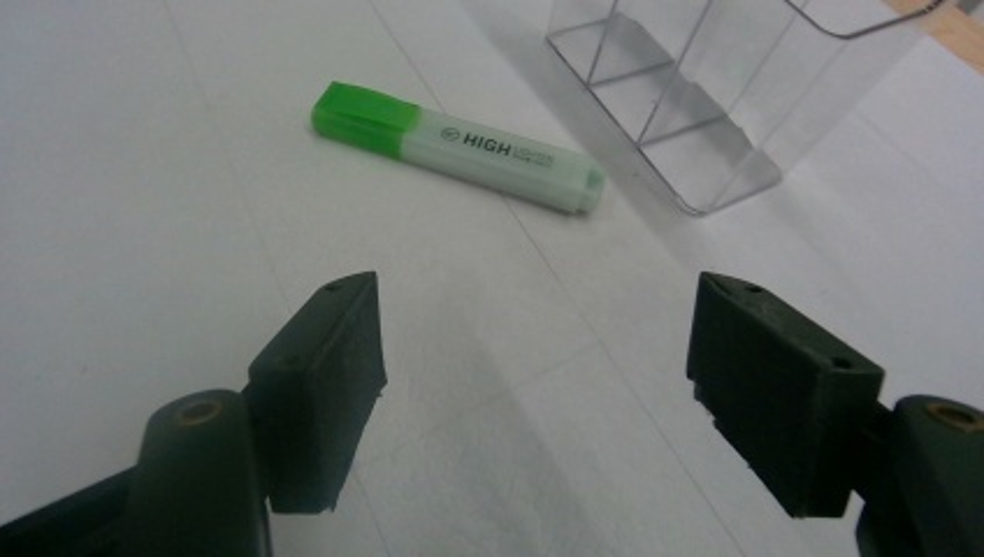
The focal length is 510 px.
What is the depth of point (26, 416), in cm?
14.9
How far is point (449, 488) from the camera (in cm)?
15.4
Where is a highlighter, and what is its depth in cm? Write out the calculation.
Location: (458, 145)
Endpoints: (317, 103), (600, 192)
Apparent size = √((600 - 317)² + (192 - 103)²) = 297 px
Actual size ≈ 12.0 cm
Depth = focal length · actual size / apparent size = 510 · 12.0 / 297 = 20.6 cm
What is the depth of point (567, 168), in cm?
20.1
